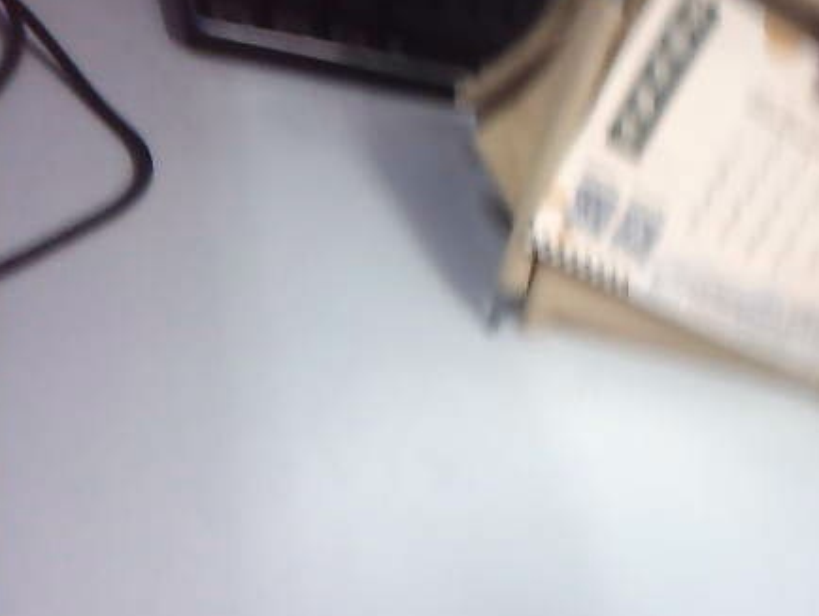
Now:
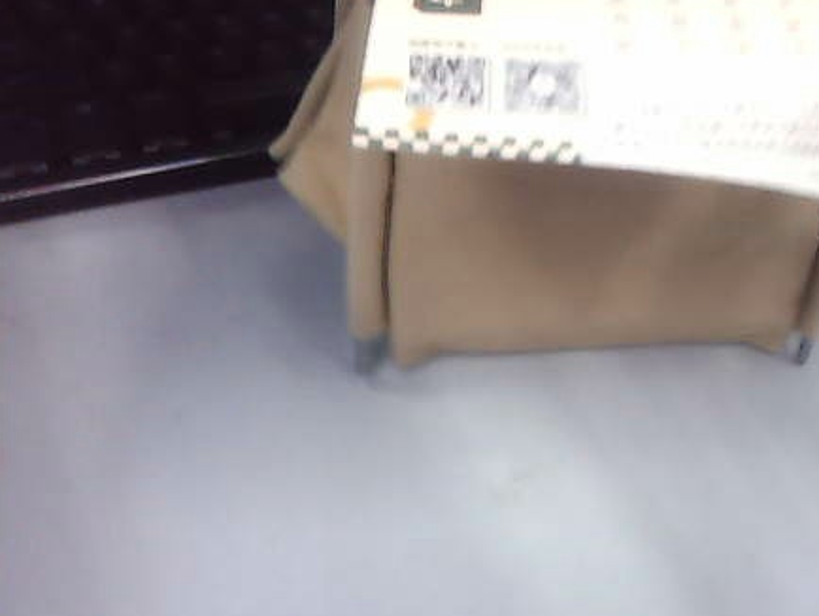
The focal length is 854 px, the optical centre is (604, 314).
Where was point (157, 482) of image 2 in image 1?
[287, 284]
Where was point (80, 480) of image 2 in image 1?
[223, 260]
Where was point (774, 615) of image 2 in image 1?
[783, 575]
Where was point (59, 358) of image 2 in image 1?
[224, 165]
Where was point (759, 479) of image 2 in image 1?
[786, 468]
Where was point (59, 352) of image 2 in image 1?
[225, 161]
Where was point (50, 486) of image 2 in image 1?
[197, 255]
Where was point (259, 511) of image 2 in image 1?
[366, 336]
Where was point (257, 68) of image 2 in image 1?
[440, 7]
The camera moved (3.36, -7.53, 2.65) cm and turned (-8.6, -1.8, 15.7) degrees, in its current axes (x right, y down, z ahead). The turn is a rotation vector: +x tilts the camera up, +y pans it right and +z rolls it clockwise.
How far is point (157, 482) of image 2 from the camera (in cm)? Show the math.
In image 1: (287, 284)
Lens distortion: small
Without the rotation = (287, 284) rotated by (8.6, 1.8, -15.7) degrees = (300, 241)
Parallax in y = 241 − 482 = -241 px
Pixels from centre = 241 − 314 = -73 px
Depth = (focal length × move down − pixels from centre × move ahead) / parallax = (854 × (-7.53) − (-73) × 2.65) / (-241) = (-6430.62 − (-193.45)) / (-241) = -6237.17 / (-241) = 25.9 cm
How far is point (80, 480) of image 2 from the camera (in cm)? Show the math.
In image 1: (223, 260)
Lens distortion: small
Without the rotation = (223, 260) rotated by (8.6, 1.8, -15.7) degrees = (232, 235)
Parallax in y = 235 − 480 = -245 px
Pixels from centre = 235 − 314 = -79 px
Depth = (focal length × move down − pixels from centre × move ahead) / parallax = (854 × (-7.53) − (-79) × 2.65) / (-245) = (-6430.62 − (-209.35)) / (-245) = -6221.27 / (-245) = 25.4 cm
